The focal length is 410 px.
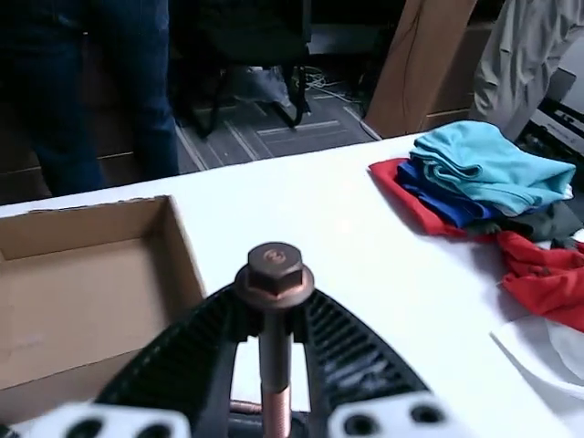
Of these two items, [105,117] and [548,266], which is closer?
[548,266]

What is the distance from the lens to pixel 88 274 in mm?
371

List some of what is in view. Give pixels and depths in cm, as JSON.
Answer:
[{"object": "open box", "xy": [83, 275], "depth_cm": 36.9}, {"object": "copper bolt", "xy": [275, 278], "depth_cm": 11.5}]

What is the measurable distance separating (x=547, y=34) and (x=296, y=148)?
45.18 inches

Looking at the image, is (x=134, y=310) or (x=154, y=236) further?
(x=154, y=236)

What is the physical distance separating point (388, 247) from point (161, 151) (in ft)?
2.422

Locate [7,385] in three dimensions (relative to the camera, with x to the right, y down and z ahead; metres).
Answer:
(-0.202, 0.118, 0.291)

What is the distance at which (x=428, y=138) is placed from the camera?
1.916ft

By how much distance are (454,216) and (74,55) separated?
0.708 metres

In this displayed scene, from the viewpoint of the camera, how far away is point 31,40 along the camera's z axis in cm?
67.5

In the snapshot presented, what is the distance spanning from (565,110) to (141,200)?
2.511m

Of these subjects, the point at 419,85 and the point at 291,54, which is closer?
the point at 291,54

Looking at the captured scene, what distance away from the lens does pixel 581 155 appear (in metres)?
2.137

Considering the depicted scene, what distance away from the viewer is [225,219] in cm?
45.6

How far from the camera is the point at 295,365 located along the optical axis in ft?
1.145

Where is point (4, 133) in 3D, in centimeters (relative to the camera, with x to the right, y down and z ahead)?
(-67.9, -20.2, 97.4)

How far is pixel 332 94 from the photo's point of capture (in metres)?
2.274

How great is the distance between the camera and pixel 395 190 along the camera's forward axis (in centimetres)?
53.3
